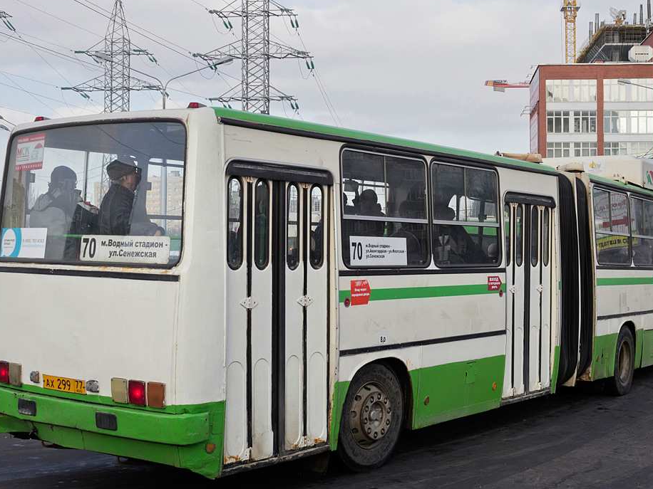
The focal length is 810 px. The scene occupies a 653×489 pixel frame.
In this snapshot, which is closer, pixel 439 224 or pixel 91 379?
pixel 91 379

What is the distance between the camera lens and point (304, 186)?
6.56m

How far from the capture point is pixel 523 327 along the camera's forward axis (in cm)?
931

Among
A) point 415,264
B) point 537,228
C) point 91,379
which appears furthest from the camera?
point 537,228

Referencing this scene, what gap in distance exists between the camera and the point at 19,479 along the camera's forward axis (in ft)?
22.4

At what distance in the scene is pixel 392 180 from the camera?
24.3 feet

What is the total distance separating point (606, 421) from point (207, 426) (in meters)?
6.13

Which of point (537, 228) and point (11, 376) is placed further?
point (537, 228)

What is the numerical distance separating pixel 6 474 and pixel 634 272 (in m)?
9.20

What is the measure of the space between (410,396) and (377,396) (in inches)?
19.3

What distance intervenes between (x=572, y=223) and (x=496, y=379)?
2.93m

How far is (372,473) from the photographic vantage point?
720cm

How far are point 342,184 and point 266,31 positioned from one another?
3310 cm

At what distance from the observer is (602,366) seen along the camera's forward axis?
36.4 feet

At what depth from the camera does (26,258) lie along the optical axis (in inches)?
254

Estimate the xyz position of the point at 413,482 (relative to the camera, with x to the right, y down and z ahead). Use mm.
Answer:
(751, 2065, 6959)

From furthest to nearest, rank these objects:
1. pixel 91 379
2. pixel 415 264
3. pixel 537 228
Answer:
pixel 537 228 > pixel 415 264 > pixel 91 379

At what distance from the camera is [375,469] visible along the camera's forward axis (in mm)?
7317

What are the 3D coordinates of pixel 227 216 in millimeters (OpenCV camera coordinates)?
(-719, -201, 5871)

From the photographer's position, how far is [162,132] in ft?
19.4

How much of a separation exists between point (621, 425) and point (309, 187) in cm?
547

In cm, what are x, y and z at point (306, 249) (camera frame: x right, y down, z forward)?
(-16, 4, 653)
